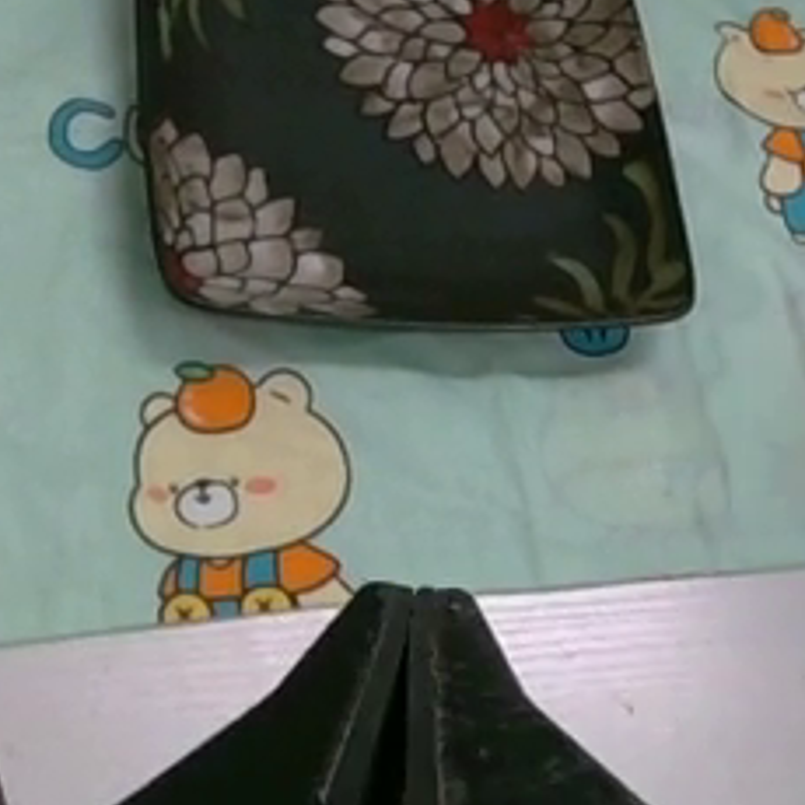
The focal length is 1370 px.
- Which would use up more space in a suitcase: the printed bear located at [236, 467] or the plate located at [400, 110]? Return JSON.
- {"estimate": "the plate"}
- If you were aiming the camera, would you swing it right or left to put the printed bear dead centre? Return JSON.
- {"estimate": "left"}
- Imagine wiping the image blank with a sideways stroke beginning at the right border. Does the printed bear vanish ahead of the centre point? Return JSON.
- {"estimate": "no"}
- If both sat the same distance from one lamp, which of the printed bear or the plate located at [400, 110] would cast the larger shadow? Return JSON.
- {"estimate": "the plate"}
